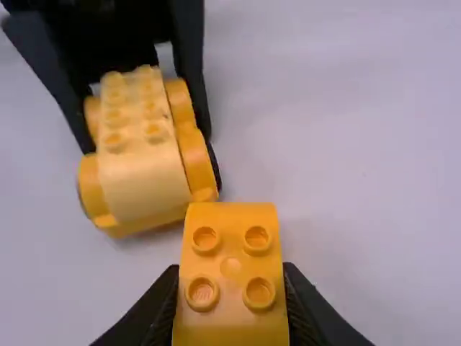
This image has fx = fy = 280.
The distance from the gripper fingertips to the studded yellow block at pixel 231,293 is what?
Distance is 9 millimetres.
